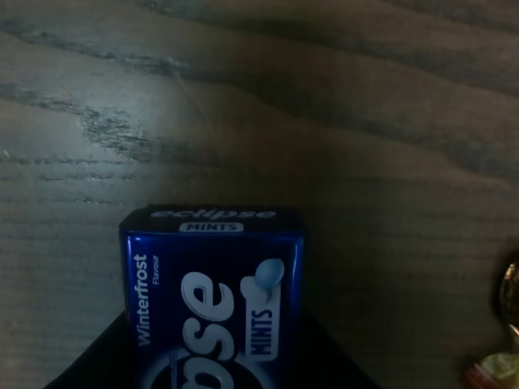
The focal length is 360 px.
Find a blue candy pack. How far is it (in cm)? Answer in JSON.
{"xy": [213, 258], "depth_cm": 7.3}
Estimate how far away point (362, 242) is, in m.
0.097
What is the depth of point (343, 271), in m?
0.098
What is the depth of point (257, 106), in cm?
9.0
